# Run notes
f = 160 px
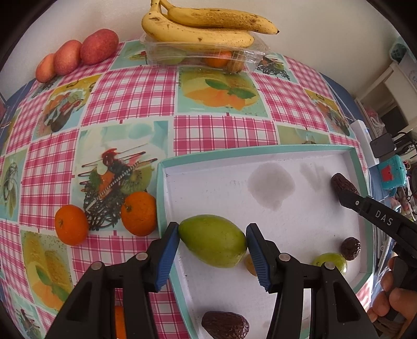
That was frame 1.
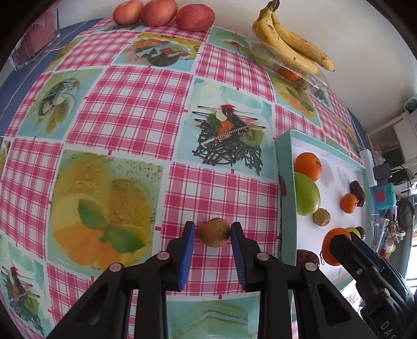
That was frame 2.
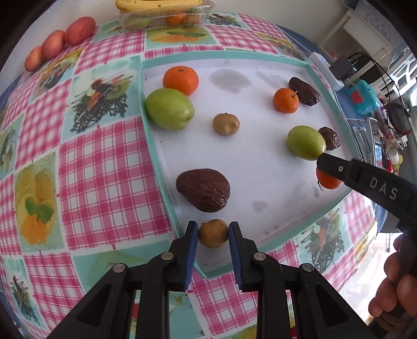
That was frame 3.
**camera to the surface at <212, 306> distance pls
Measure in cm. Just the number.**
12.5

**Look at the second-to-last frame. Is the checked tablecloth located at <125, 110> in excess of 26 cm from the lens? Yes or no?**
No

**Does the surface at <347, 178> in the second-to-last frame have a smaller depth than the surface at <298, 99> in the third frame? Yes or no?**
No

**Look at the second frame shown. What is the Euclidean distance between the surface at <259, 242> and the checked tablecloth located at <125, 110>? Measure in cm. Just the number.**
19.7

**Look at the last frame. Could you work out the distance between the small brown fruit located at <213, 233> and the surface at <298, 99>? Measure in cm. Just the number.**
22.8

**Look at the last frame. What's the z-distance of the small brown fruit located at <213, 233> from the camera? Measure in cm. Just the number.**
11.8

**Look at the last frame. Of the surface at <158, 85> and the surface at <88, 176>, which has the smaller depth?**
surface at <88, 176>

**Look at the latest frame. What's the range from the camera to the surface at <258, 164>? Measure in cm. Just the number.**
16.2

